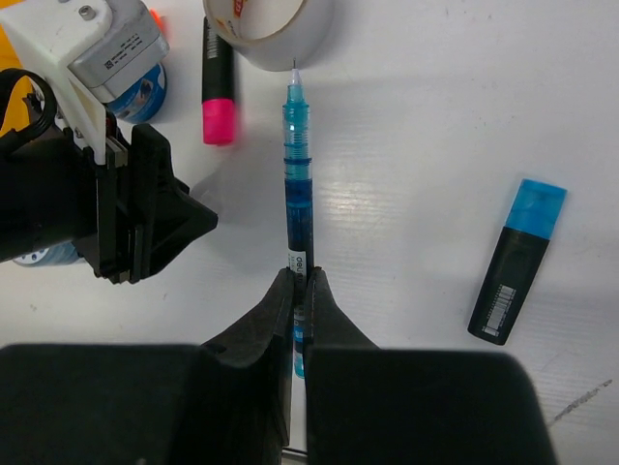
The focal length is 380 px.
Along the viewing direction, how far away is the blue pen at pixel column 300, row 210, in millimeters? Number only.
131

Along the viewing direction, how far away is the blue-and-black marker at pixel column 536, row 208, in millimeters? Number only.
232

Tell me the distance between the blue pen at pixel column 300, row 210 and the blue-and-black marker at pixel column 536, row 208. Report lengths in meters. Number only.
0.173

